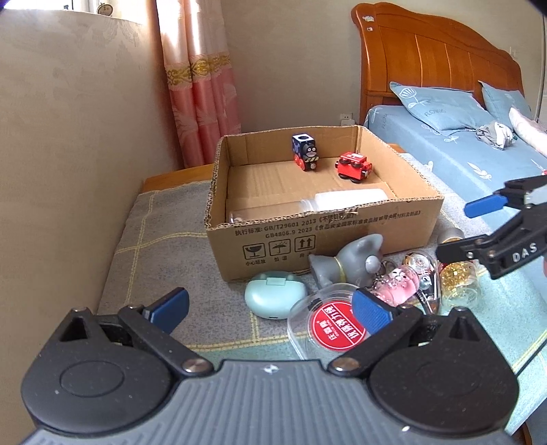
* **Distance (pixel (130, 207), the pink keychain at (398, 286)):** 42cm
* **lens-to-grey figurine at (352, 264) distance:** 22cm
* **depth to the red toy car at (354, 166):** 36cm
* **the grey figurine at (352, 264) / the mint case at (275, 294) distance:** 8cm
